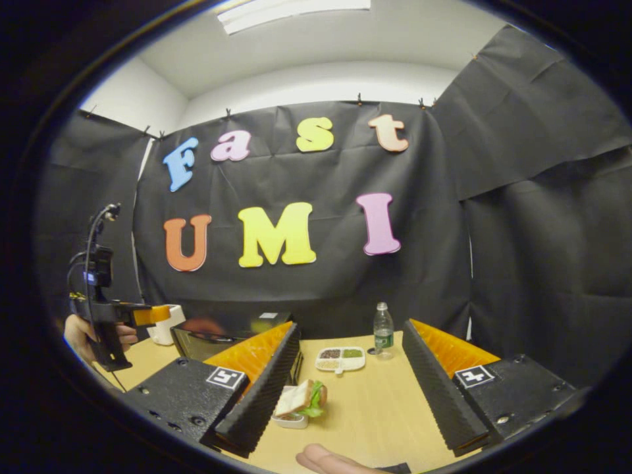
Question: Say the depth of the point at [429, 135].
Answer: The camera sees the point at [429, 135] at a depth of 916mm.

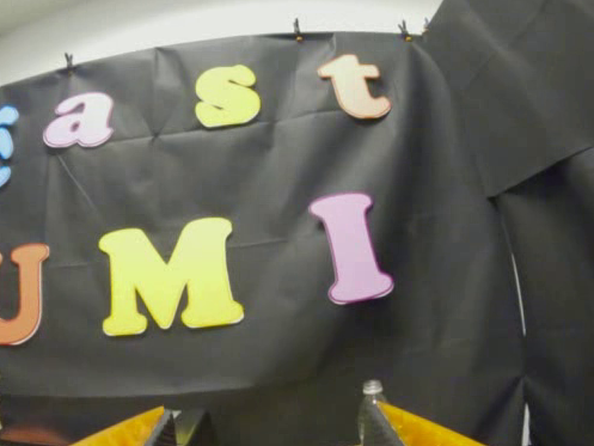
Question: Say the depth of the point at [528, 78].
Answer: The camera sees the point at [528, 78] at a depth of 750mm.

